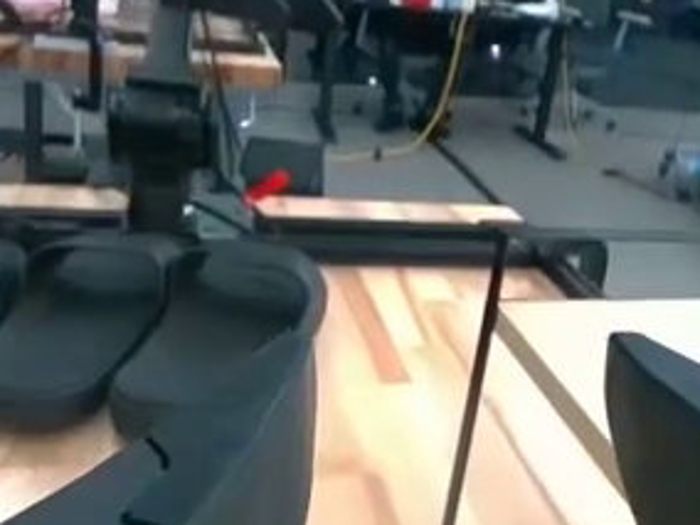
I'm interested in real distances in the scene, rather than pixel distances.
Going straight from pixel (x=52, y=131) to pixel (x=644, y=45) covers 11.6 ft.
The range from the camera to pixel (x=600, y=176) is 14.5 ft.
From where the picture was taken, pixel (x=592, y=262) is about 2.6 ft away.
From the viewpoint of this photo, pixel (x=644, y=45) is 16.0 ft away.
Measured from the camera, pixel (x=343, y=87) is 16.1 ft away.
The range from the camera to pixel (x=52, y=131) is 10.6 ft.
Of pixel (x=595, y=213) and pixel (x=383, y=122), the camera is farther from pixel (x=383, y=122).
